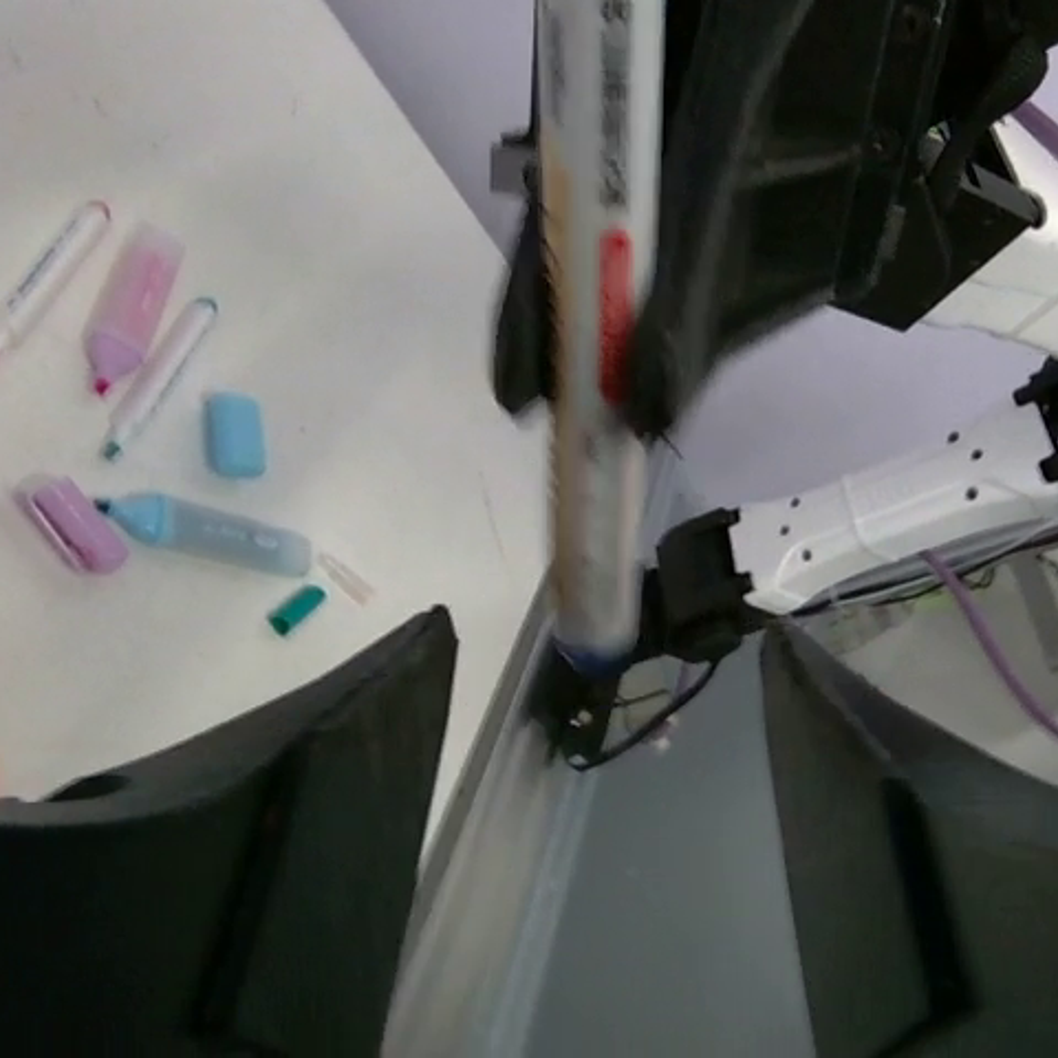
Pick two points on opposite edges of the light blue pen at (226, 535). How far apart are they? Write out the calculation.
Physical size: about 9.9 cm
Edges: (97, 505), (311, 556)
Apparent size = sqrt((311 - 97)^2 + (556 - 505)^2) = 220 px
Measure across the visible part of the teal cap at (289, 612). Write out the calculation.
Physical size: about 3.1 cm
Edges: (273, 628), (319, 587)
Apparent size = sqrt((319 - 273)^2 + (628 - 587)^2) = 62 px
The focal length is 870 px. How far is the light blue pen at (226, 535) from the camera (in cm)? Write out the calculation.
Distance = focal length * physical size / apparent size = 870 * 9.9 / 220 = 39.1 cm
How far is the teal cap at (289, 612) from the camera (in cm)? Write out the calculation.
Distance = focal length * physical size / apparent size = 870 * 3.1 / 62 = 43.5 cm
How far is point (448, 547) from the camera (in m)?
0.55
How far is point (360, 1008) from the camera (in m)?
0.11
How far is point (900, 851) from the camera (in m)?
0.08
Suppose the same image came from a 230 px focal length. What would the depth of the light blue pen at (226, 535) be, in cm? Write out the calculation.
Distance = focal length * physical size / apparent size = 230 * 9.9 / 220 = 10.3 cm
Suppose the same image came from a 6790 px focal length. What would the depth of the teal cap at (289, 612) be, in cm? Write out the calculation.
Distance = focal length * physical size / apparent size = 6790 * 3.1 / 62 = 339.5 cm
